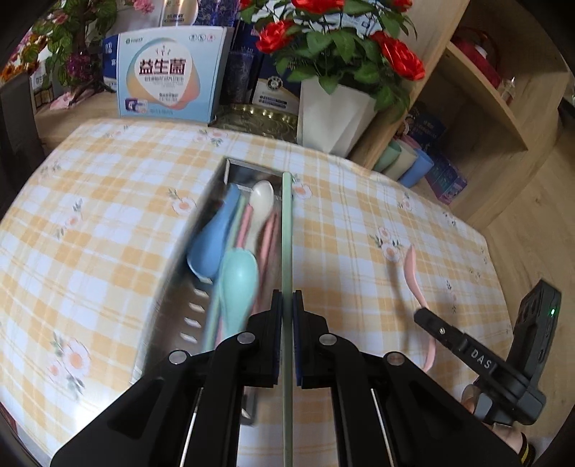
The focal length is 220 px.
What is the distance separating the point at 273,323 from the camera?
0.298 feet

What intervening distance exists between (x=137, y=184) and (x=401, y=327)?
0.41m

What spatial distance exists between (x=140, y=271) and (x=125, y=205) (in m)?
0.10

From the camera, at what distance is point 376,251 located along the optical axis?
31.6 cm

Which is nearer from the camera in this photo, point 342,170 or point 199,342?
point 199,342

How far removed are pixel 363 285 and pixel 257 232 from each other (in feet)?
0.50

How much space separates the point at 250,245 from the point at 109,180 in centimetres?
24.2

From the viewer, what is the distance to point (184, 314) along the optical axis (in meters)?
0.19

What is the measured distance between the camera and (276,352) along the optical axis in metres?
0.08

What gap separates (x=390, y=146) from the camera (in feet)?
1.45

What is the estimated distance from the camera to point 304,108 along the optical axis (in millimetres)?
377

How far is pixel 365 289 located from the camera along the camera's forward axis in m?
0.27

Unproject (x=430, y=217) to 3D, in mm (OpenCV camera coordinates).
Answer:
(347, -51, 449)

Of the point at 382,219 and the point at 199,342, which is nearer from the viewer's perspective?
the point at 199,342

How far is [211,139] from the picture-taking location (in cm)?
36.0

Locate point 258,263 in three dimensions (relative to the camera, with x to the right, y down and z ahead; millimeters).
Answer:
(-28, 25, 219)

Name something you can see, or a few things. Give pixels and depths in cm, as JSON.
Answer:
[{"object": "steel utensil tray", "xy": [230, 169], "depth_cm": 28.6}, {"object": "brass dish", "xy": [259, 119], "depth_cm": 51.6}, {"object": "long green chopstick", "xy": [286, 230], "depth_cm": 14.7}, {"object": "blue spoon", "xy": [212, 244], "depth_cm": 22.6}, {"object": "blue box", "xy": [169, 75], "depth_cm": 33.3}, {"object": "white spoon", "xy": [261, 203], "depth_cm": 27.7}]

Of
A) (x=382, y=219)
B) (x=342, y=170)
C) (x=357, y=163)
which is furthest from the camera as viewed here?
(x=357, y=163)
